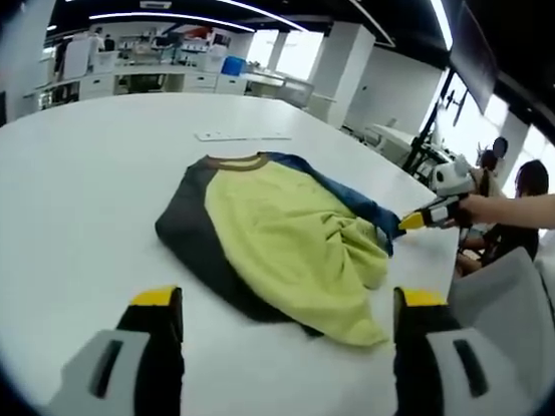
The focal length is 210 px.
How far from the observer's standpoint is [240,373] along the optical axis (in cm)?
13.7

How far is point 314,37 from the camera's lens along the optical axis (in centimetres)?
436.8

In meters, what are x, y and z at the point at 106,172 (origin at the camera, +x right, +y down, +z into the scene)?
(-0.298, -0.057, 0.275)

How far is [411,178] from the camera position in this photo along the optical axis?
2.409 feet

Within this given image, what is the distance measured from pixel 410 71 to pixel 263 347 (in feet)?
18.23

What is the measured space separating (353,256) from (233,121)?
55.1cm

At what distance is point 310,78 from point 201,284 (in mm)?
5511

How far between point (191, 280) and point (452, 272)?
0.47 meters

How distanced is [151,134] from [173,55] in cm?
596.1

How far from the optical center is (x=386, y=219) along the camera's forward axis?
0.34 meters

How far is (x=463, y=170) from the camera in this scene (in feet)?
0.92

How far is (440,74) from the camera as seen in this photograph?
293.0 cm

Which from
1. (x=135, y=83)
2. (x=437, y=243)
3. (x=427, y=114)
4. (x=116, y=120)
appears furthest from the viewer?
(x=427, y=114)

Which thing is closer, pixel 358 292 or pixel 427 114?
pixel 358 292

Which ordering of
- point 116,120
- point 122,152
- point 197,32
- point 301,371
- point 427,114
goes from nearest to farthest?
1. point 301,371
2. point 122,152
3. point 116,120
4. point 427,114
5. point 197,32

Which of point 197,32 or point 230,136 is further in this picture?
point 197,32

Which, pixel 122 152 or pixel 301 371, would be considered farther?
pixel 122 152

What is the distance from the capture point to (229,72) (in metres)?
2.24

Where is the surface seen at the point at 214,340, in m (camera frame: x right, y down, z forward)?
(-0.057, 0.118, 0.156)

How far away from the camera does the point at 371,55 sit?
3908 mm

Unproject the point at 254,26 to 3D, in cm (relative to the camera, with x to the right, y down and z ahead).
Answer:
(-86.5, -614.7, 518.8)

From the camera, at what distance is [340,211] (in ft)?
1.14

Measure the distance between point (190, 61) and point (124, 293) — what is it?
6.45 metres
